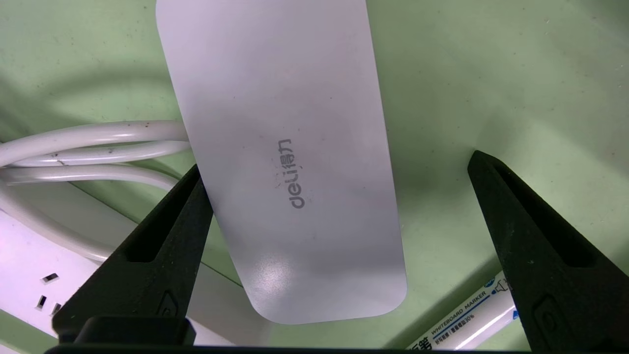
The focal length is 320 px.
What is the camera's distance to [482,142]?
11.1 cm

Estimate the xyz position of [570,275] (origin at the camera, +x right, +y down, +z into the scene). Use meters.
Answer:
(0.054, 0.020, 0.067)

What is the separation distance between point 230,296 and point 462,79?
128 millimetres

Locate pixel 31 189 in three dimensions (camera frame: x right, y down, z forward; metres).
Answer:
(-0.114, 0.004, 0.125)

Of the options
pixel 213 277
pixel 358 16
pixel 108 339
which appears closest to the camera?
pixel 108 339

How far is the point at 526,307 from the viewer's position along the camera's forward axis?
0.081m

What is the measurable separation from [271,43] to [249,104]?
1.7cm

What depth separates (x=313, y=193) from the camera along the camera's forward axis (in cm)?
10.0

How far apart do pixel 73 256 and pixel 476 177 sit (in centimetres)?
14.8

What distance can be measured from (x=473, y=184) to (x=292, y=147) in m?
0.067

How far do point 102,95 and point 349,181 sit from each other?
9.9cm

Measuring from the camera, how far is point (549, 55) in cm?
9.9

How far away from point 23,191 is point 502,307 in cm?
19.2

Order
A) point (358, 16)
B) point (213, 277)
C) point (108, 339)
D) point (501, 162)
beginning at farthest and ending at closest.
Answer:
point (213, 277)
point (501, 162)
point (358, 16)
point (108, 339)

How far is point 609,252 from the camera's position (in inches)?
4.78

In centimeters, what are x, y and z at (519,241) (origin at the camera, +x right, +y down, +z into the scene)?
(5.3, 1.6, 8.3)

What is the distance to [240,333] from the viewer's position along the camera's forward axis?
0.434ft

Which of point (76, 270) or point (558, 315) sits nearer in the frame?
point (558, 315)

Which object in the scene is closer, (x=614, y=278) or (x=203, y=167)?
(x=614, y=278)

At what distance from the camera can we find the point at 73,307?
2.44 inches

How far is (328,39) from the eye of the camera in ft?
0.255

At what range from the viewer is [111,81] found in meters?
0.117

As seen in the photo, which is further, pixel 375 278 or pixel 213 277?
pixel 213 277
